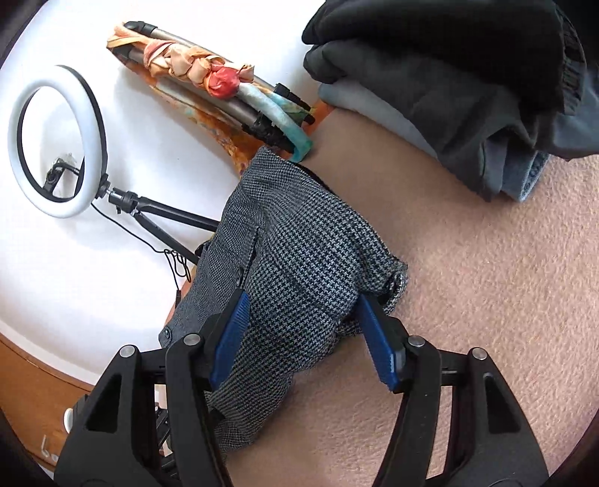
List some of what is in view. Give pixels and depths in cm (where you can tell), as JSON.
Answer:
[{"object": "blanket", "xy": [487, 300], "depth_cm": 7.4}, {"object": "pants", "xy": [292, 255], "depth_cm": 11.4}, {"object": "cloth-wrapped stand", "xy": [210, 79], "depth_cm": 18.7}, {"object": "tripod", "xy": [56, 142]}]

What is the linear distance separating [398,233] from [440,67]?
9.3cm

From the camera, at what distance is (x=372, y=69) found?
98mm

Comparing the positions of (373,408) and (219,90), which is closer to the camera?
(373,408)

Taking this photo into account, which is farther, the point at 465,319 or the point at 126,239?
the point at 126,239

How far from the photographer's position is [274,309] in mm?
114

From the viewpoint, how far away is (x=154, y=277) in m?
0.47

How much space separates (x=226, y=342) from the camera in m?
0.08

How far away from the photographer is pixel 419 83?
7.5 cm

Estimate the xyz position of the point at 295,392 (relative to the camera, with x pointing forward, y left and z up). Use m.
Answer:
(0.135, 0.004, -0.107)

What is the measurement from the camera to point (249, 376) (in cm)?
12.1

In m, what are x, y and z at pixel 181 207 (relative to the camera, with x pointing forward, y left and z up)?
(0.387, 0.221, 0.056)

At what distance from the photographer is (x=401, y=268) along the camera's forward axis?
0.350 ft

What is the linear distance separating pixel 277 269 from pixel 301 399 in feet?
0.31

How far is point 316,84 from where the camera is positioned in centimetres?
30.1

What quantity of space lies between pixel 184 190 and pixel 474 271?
16.39 inches

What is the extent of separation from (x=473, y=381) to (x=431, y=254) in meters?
0.07

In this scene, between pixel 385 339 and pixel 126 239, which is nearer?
pixel 385 339
